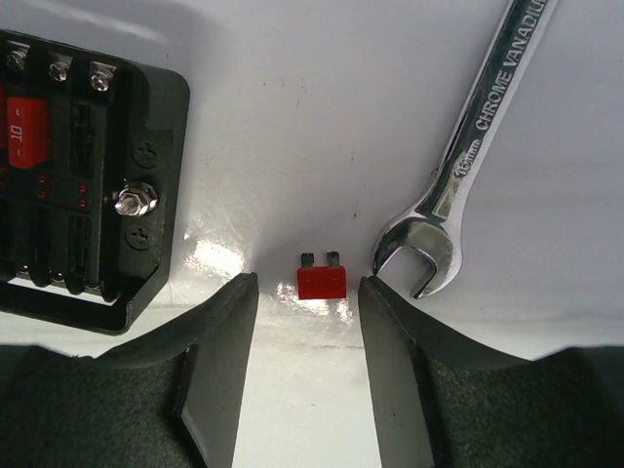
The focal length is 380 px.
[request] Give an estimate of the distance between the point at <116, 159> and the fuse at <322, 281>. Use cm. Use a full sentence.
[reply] The point at <116, 159> and the fuse at <322, 281> sit about 8.2 centimetres from each other.
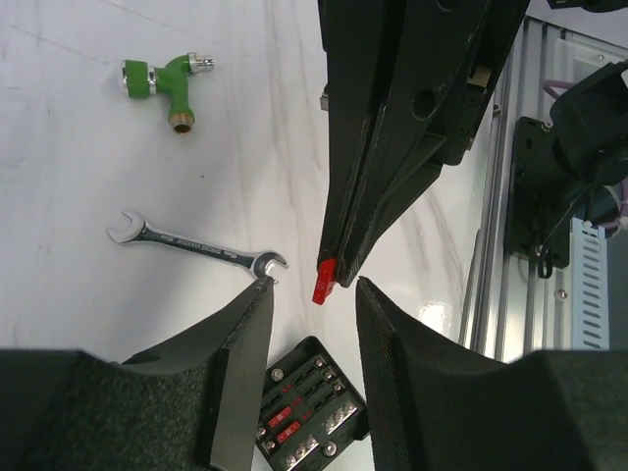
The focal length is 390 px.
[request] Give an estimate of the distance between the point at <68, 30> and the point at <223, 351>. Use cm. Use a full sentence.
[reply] The point at <68, 30> and the point at <223, 351> sit about 54.1 centimetres from each other.
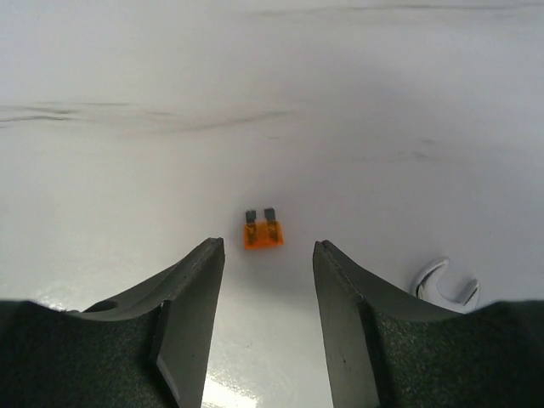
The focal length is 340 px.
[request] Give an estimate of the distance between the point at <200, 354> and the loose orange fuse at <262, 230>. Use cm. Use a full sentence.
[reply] The point at <200, 354> and the loose orange fuse at <262, 230> sit about 7.0 centimetres from each other.
